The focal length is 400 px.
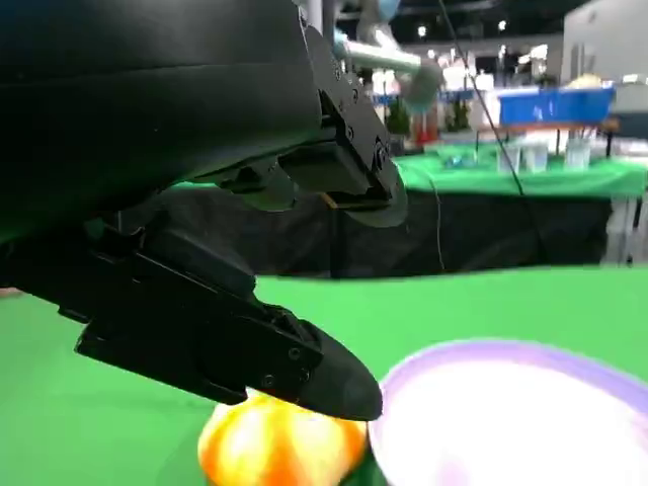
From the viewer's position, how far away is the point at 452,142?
1548mm

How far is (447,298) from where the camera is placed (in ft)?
1.599

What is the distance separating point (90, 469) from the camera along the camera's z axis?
26.3 cm

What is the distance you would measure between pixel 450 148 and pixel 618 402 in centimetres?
114.8

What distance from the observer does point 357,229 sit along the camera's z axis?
917 millimetres

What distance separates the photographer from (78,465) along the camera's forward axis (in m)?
0.267

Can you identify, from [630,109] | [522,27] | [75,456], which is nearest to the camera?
[75,456]

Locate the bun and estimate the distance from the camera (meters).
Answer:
(278, 446), 0.214 meters

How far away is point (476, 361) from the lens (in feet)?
1.091

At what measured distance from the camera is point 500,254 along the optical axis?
0.904 meters

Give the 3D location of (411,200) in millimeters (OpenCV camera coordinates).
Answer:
(182, -97, 889)

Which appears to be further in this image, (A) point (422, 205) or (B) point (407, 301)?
(A) point (422, 205)

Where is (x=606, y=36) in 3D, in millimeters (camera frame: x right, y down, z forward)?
(856, -644, 1216)

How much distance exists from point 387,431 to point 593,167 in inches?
33.46

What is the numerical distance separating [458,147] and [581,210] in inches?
21.72

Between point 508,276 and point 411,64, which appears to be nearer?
point 508,276

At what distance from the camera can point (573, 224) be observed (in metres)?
0.867
